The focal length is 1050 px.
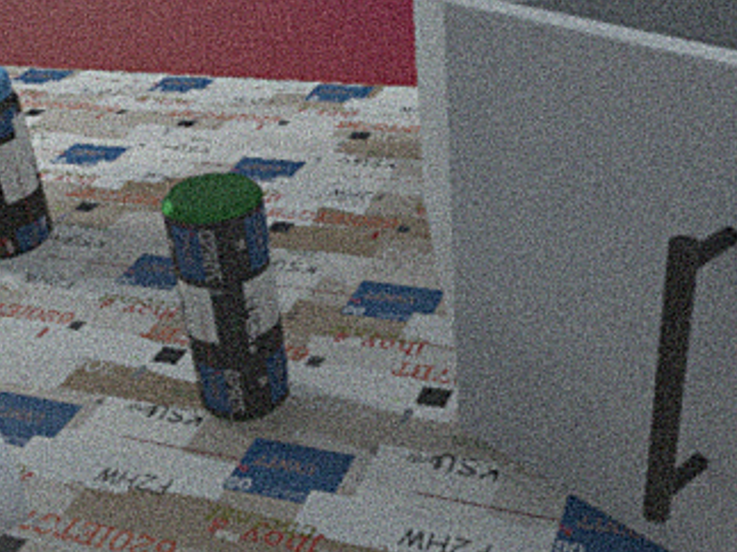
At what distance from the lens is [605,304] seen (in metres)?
0.448

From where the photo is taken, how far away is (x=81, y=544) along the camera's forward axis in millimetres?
514

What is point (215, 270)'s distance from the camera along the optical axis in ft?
1.752

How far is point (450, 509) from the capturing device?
0.516m

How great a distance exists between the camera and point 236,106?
1012mm
